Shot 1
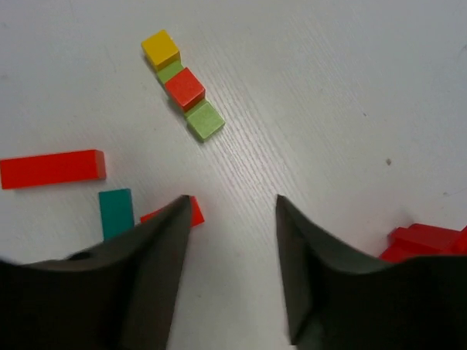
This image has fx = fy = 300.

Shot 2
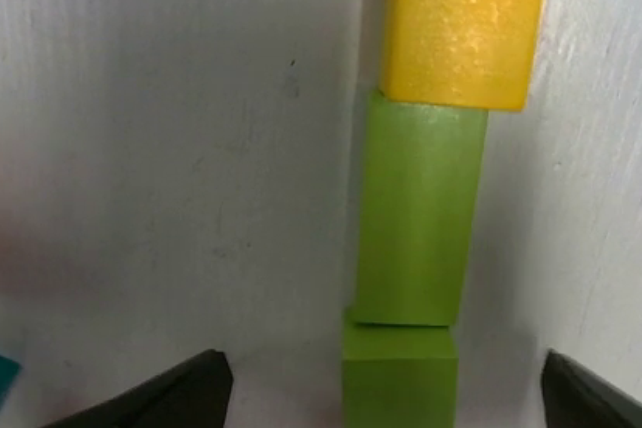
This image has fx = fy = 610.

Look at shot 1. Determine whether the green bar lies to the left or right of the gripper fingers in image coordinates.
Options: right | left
left
